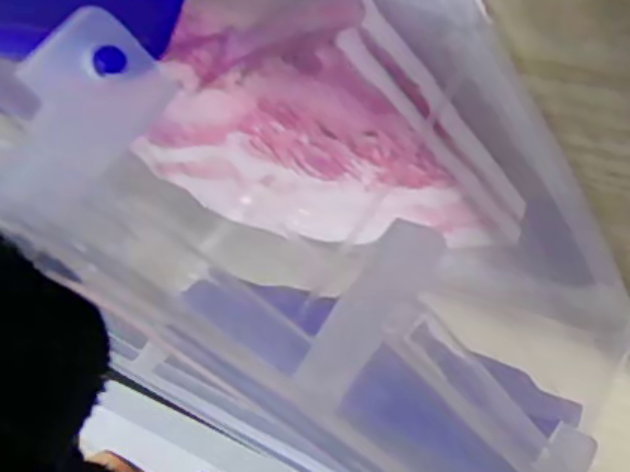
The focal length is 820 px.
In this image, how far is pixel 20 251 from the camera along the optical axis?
9.0 centimetres

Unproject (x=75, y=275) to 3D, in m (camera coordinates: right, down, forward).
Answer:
(-0.024, 0.004, 0.090)

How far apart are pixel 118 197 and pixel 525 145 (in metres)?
0.07

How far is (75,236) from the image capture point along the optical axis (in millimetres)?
90

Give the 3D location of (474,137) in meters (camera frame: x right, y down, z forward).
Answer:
(0.026, -0.016, 0.132)

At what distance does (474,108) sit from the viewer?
0.424ft

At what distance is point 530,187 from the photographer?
13.3cm

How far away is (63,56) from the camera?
9.4 cm

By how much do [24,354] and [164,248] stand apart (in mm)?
19

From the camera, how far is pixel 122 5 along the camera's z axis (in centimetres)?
10.7

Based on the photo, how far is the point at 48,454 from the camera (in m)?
0.07

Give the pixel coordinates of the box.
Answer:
(468, 305)

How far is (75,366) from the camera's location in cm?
8.2
